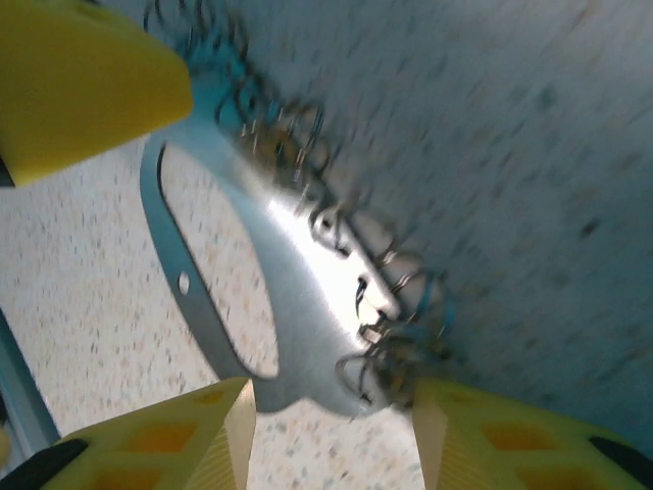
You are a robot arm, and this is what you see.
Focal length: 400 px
From the viewpoint of this photo, the surface at [390, 103] is 10.7 centimetres away.
Between the surface at [240, 94] and the surface at [372, 170], the more distant from the lens is the surface at [240, 94].
In this image, the depth of the surface at [151, 355] is roughly 17.3 centimetres.
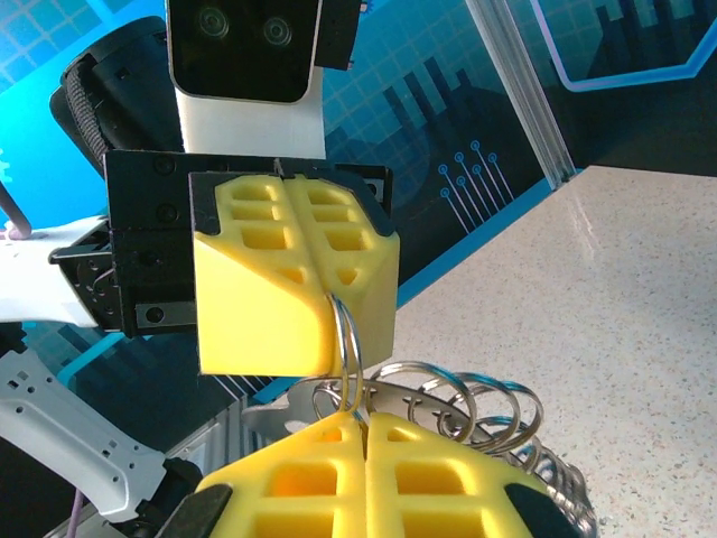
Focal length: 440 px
From the viewpoint of this photo, the surface at [329, 253] is 10.3 centimetres away.
Between the surface at [82, 248] and the surface at [523, 417], the more distant from the lens is the surface at [523, 417].
In this image, the depth of the surface at [654, 94] is roughly 57.4 centimetres.
